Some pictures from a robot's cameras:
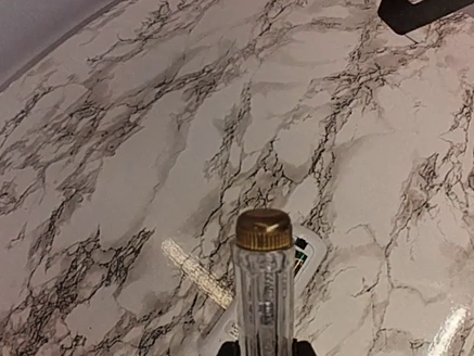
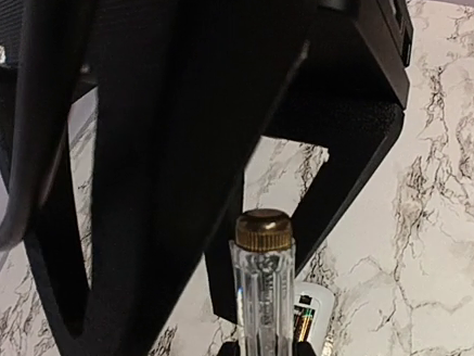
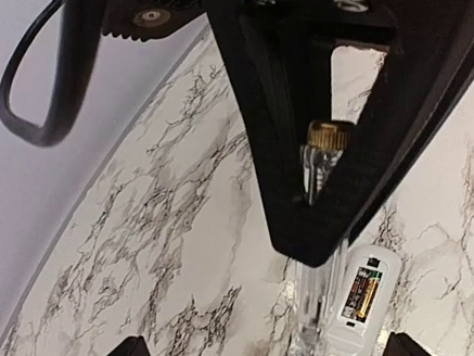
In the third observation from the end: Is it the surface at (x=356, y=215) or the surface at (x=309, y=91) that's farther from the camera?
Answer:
the surface at (x=309, y=91)
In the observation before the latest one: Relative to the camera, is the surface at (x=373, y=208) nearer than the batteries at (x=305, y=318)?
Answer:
no
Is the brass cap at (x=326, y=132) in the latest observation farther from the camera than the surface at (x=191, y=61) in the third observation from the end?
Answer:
no
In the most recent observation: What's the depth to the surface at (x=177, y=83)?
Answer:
58.5 cm
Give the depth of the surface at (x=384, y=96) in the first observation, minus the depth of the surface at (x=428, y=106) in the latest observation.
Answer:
33.8 cm
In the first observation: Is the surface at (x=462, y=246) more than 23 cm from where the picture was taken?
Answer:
yes
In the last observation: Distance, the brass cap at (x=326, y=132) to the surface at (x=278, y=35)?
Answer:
2.7 cm
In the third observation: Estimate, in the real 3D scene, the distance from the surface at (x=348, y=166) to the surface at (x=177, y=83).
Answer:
55.0 cm
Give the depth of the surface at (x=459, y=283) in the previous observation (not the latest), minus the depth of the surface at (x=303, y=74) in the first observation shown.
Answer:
-14.1 cm
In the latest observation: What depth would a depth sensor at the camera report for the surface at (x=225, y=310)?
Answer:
35.6 cm
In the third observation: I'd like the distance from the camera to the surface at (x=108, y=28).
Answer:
13.6 cm
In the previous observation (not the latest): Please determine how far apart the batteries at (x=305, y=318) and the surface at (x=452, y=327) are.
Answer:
13.1 cm
